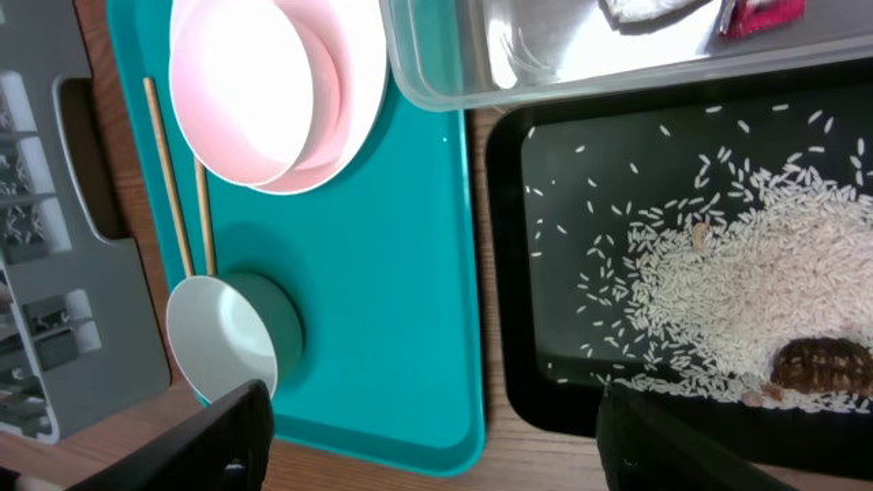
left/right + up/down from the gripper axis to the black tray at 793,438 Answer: Right by 187 mm, then down by 116 mm.
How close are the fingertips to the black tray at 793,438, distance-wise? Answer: About 240 mm.
